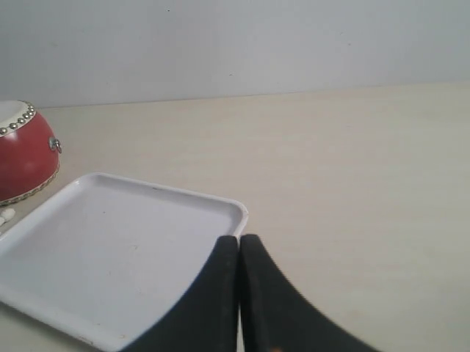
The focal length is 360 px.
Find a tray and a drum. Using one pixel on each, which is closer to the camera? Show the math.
Tray: pixel (97, 264), depth ≈ 36.9 cm
Drum: pixel (30, 148), depth ≈ 46.4 cm
Compare the depths: 36.9 < 46.4
Closer: tray
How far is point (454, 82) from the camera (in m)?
0.644
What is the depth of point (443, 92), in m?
0.620
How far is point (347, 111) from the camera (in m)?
0.596
